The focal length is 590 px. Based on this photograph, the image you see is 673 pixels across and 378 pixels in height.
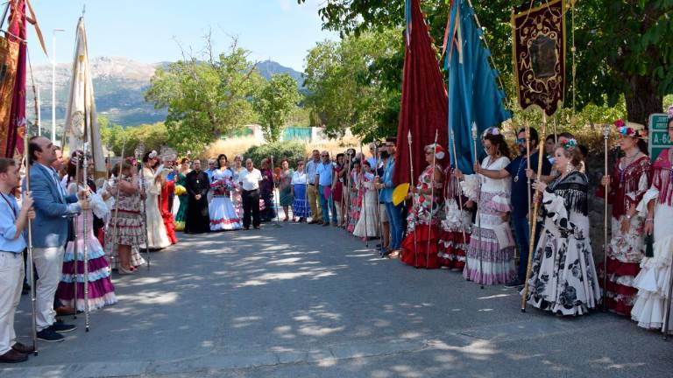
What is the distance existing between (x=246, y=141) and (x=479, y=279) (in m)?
36.1

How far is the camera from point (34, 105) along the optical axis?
280 inches

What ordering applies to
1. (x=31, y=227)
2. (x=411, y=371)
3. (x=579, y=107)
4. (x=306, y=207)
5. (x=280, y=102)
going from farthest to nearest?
(x=280, y=102), (x=306, y=207), (x=579, y=107), (x=31, y=227), (x=411, y=371)

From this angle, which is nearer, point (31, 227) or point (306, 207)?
point (31, 227)

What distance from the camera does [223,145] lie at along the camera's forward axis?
41.8 m

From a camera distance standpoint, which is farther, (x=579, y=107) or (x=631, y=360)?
(x=579, y=107)

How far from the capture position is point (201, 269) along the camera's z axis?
31.8 ft

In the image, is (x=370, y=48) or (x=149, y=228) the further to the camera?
(x=370, y=48)

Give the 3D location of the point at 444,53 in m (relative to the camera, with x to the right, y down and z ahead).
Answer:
(1.81, -2.26, 9.92)

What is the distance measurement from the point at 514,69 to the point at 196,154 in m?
34.9

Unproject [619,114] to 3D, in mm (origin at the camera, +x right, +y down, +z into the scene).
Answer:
(7864, -2078, 16500)

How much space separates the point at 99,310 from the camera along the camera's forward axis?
7152 millimetres

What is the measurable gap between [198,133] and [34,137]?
35.3 meters

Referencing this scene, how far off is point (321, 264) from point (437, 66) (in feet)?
12.5

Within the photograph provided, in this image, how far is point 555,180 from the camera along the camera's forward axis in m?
6.44

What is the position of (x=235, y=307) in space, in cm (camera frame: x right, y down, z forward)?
(-121, 141, 709)

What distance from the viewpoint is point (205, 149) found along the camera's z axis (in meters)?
41.6

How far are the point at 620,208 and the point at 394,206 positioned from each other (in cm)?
459

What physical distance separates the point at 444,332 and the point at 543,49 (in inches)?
142

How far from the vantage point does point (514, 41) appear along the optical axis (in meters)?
7.37

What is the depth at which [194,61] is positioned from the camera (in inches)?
1631

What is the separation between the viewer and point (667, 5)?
5.89 m

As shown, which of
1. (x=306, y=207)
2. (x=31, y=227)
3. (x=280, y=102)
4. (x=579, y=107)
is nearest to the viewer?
(x=31, y=227)
